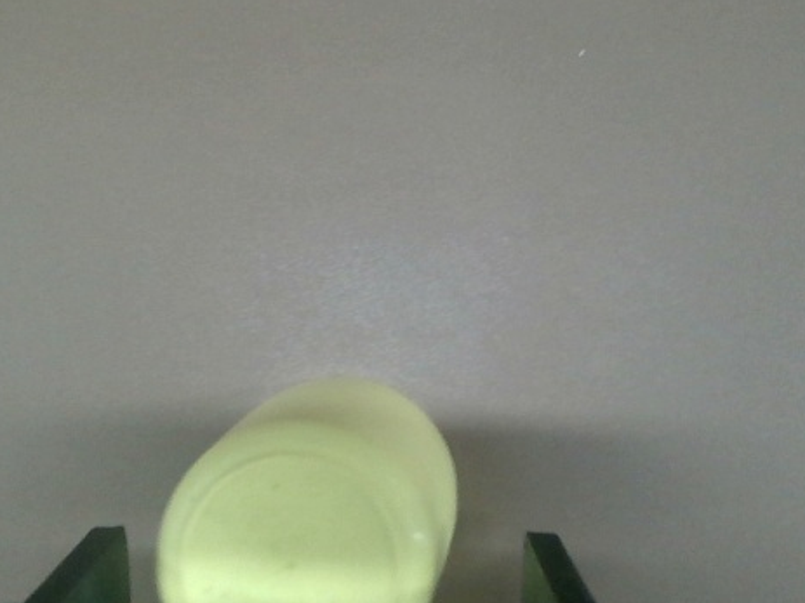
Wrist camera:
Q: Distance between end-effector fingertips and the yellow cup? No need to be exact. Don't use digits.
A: four centimetres
